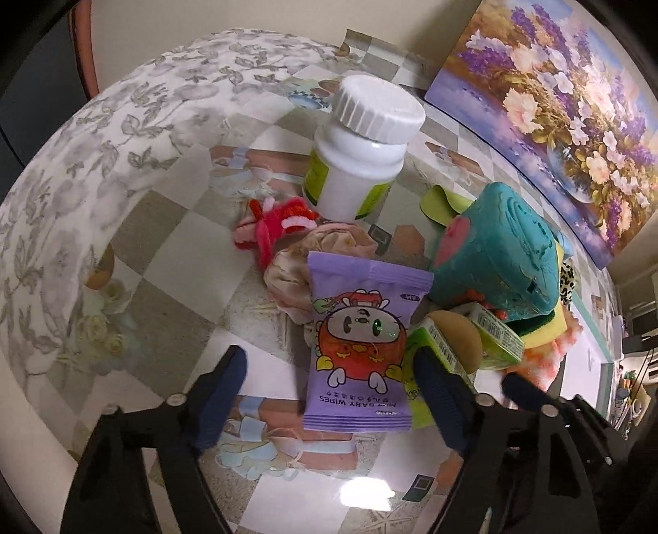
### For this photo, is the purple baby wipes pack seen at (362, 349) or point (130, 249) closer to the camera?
The purple baby wipes pack seen at (362, 349)

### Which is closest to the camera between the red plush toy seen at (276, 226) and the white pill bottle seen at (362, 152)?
The white pill bottle

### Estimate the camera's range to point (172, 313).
140 mm

